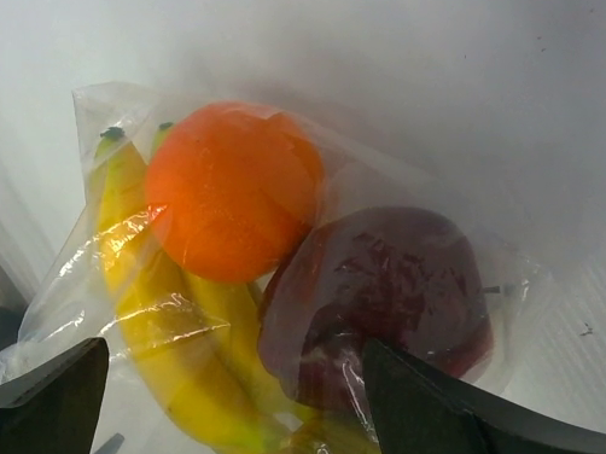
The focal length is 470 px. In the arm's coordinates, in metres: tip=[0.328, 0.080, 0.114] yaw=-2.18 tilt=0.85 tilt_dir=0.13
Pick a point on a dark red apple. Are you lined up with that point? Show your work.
Dark red apple: pixel (388, 274)
Where the gripper would land if it went straight down: (279, 323)
Gap right in the picture ≈ 0.032 m
Gap up in the picture ≈ 0.020 m
Picture right, in the arm's axes = (cos(yaw), sin(yaw)) = (cos(-2.18), sin(-2.18)) = (-0.572, -0.820)
Picture up, in the arm's axes = (-sin(yaw), cos(yaw)) = (0.820, -0.572)
Move = gap right * picture right + gap up * picture up = 0.032 * (-0.572, -0.820) + 0.020 * (0.820, -0.572) = (-0.002, -0.038) m
Goal = tip + move = (0.328, 0.080) + (-0.002, -0.038) = (0.326, 0.042) m
Length of the move = sqrt((-0.002)^2 + (-0.038)^2) = 0.038 m
Lined up (within 0.02 m)? 0.038 >= 0.02, so no
